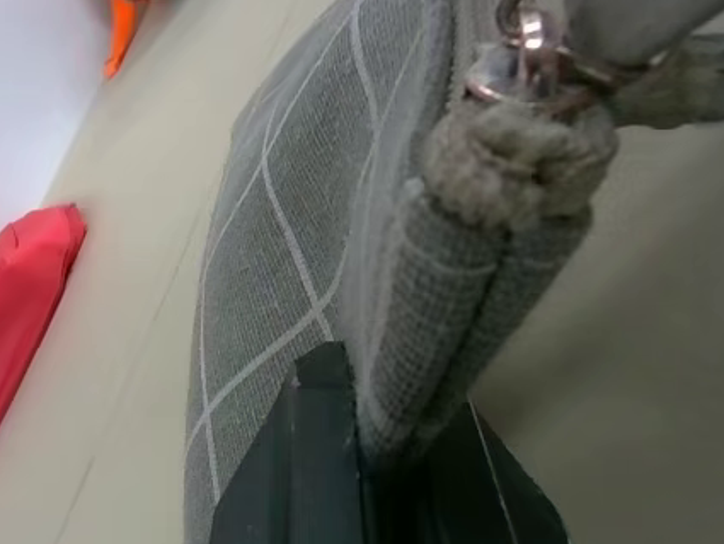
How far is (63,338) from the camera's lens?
0.40 meters

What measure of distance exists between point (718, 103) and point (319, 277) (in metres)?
0.06

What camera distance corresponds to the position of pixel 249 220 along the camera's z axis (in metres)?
0.14

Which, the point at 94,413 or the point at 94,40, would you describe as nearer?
the point at 94,413

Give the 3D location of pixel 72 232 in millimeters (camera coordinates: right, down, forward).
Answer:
(-191, -26, 433)

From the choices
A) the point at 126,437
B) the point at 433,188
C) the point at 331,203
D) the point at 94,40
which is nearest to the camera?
the point at 433,188

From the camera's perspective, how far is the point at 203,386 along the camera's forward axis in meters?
0.13

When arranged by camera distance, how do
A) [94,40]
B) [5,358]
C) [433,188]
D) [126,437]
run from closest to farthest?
[433,188], [126,437], [5,358], [94,40]

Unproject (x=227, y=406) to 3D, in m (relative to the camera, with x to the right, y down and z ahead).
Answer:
(-0.024, 0.024, 0.119)

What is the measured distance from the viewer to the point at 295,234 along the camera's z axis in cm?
12.3

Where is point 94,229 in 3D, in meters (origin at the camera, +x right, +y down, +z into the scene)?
(-0.188, -0.030, 0.463)

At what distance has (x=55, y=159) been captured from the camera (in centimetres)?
67.7

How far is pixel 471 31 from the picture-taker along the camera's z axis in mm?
90

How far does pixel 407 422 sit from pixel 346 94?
0.08 meters

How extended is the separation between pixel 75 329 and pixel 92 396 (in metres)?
0.09

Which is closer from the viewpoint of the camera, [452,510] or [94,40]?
[452,510]

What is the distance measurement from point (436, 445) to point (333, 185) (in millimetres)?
65

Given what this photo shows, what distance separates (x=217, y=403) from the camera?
0.12m

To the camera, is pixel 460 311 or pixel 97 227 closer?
pixel 460 311

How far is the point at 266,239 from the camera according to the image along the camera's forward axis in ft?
0.42

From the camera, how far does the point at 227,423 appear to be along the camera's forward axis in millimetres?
117

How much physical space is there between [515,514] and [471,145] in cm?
3.3

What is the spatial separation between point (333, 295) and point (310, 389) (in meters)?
0.04
